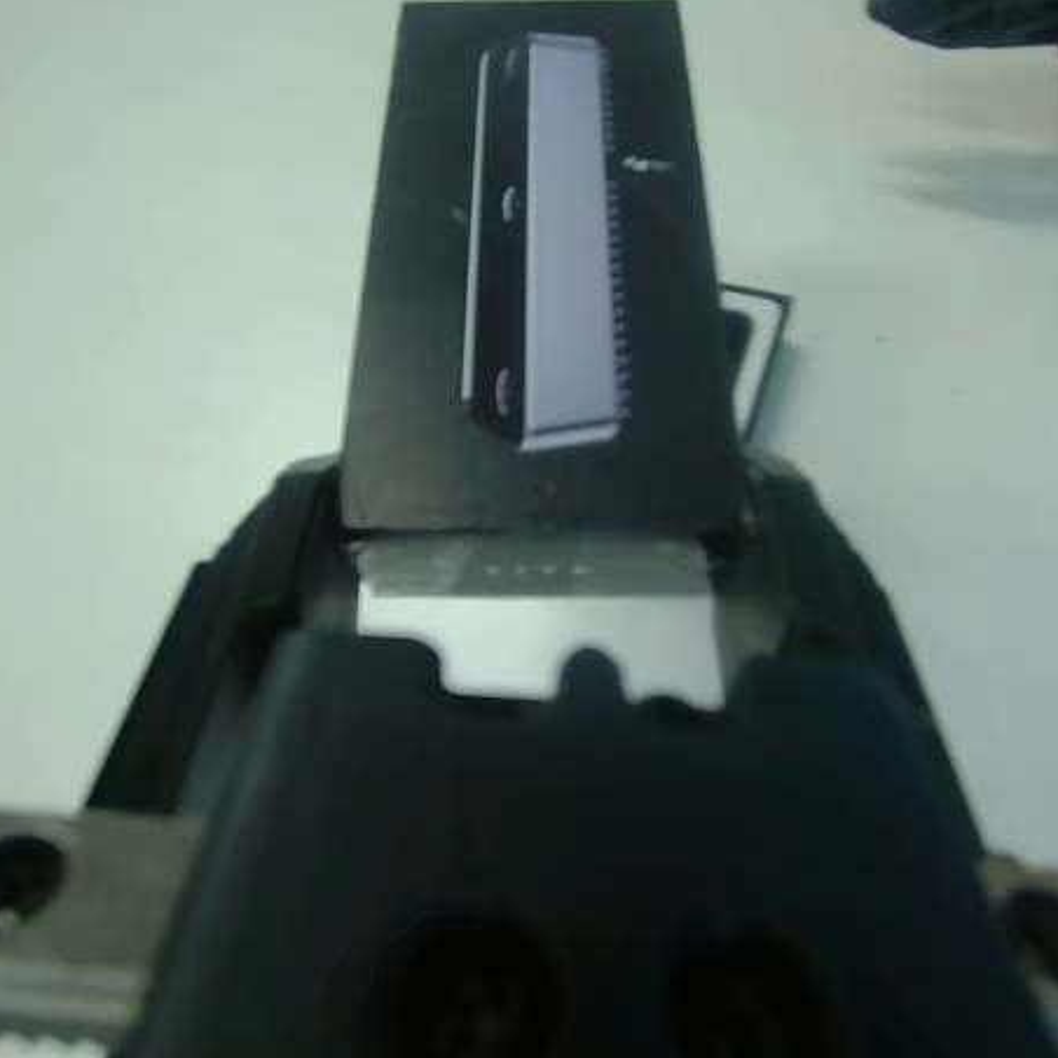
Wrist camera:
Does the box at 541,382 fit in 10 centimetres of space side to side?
Yep.
